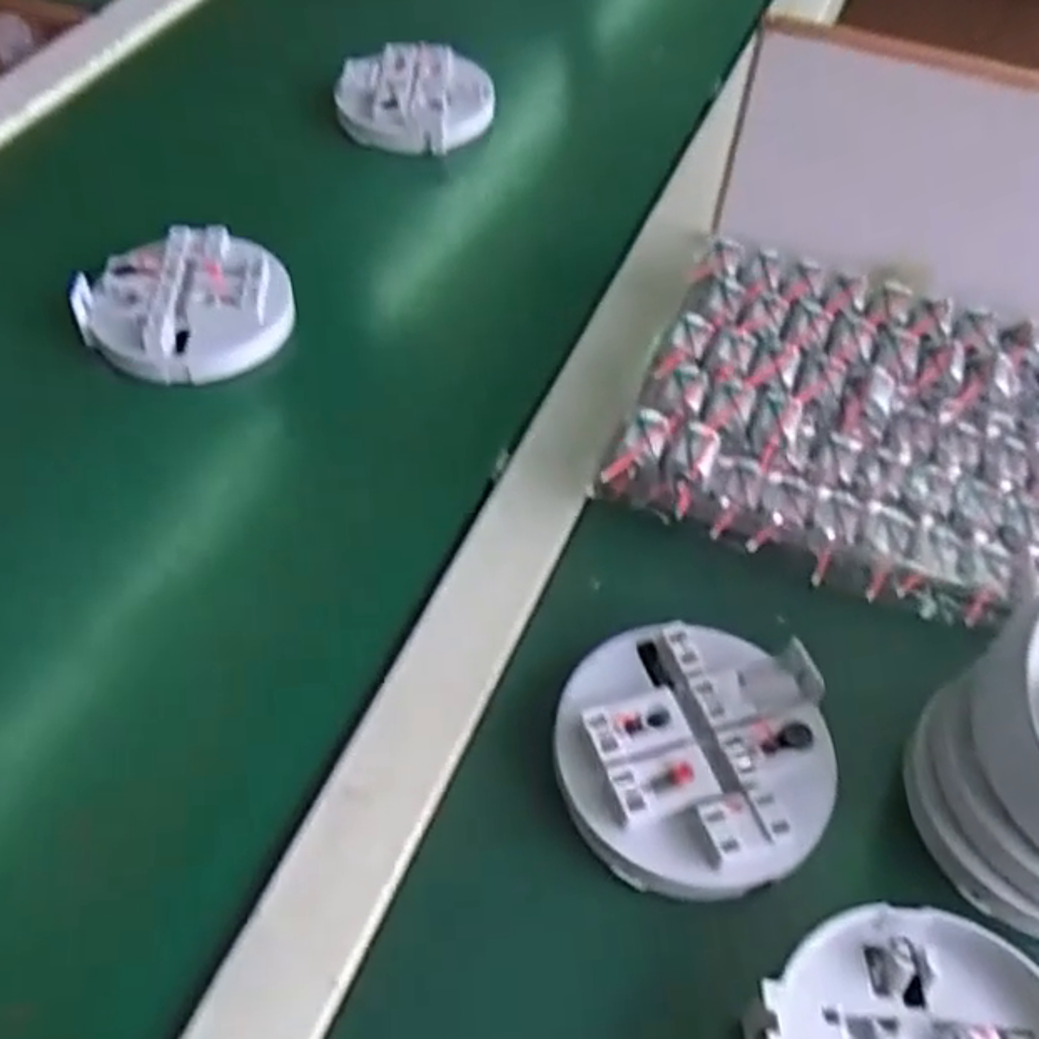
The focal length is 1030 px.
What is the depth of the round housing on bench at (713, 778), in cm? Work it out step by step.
Edge pixels: (554, 763), (838, 763)
Physical size: about 10.7 cm
Size in pixels = 838 - 554 = 284 px
Depth = focal length * physical size / size in pixels = 1030 * 10.7 / 284 = 38.8 cm
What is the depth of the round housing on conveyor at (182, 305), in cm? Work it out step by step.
Edge pixels: (69, 302), (295, 303)
Physical size: about 12.0 cm
Size in pixels = sqrt((295 - 69)^2 + (303 - 302)^2) = 226 px
Depth = focal length * physical size / size in pixels = 1030 * 12.0 / 226 = 54.7 cm
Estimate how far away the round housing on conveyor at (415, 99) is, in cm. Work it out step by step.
Edge pixels: (333, 99), (495, 99)
Physical size: about 10.8 cm
Size in pixels = 495 - 333 = 162 px
Depth = focal length * physical size / size in pixels = 1030 * 10.8 / 162 = 68.7 cm
